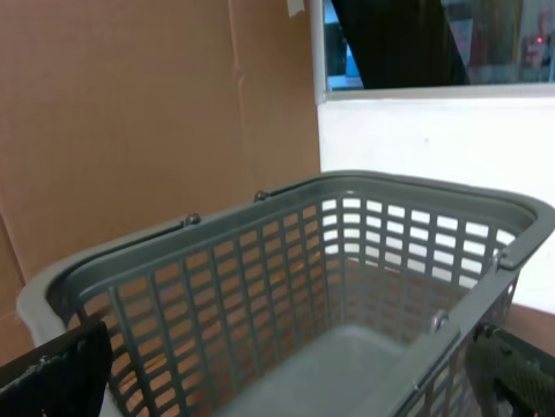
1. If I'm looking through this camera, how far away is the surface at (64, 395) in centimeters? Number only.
8.3
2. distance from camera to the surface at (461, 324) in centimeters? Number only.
22.3
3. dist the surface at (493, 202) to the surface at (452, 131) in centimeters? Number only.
29.2
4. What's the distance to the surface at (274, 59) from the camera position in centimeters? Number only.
68.1
